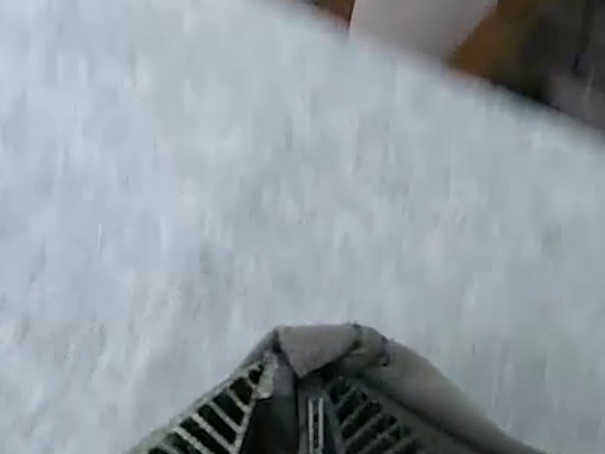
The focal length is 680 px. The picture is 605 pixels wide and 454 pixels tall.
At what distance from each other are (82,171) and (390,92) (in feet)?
0.549

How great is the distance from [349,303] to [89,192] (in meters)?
0.137

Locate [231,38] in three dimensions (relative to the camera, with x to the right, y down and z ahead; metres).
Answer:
(-0.039, -0.103, 0.384)

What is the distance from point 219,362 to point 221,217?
7.3 centimetres

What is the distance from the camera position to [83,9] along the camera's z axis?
1.250 feet

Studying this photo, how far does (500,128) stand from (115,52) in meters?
0.212

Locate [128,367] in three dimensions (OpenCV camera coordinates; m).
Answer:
(-0.077, 0.062, 0.304)

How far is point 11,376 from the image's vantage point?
11.76 inches

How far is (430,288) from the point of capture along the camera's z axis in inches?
13.30

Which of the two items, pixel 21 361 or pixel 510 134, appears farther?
pixel 510 134

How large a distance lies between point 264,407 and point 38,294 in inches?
9.00

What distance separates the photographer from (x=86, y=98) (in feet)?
1.177

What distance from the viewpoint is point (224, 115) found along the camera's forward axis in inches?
14.33

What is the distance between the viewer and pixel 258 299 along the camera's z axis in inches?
12.84

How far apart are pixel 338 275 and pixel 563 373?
4.68 inches

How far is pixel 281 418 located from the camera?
0.118m

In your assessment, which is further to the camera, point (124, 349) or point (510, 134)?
point (510, 134)

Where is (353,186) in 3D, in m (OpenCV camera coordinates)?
(0.027, -0.021, 0.357)

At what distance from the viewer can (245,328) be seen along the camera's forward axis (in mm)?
319

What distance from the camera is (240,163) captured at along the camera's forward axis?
1.162ft
